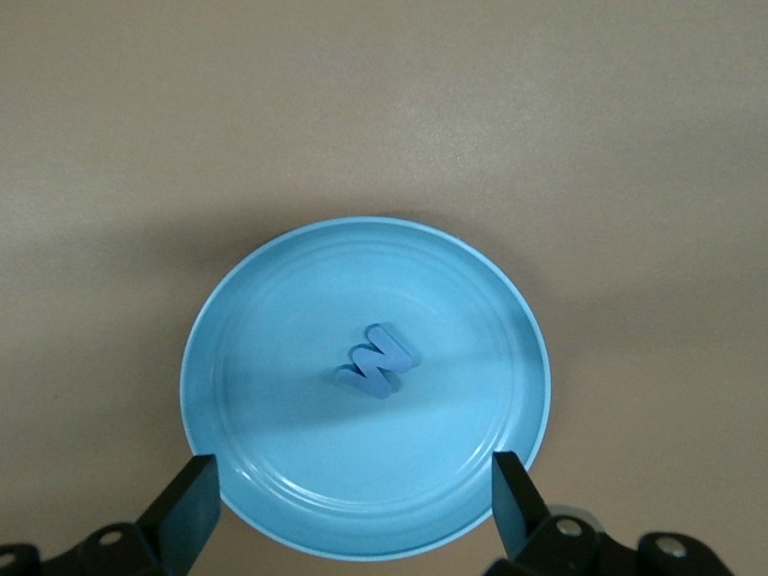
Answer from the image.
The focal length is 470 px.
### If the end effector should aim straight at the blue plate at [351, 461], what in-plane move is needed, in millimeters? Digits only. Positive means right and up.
-9, -55

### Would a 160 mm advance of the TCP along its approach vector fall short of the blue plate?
No.

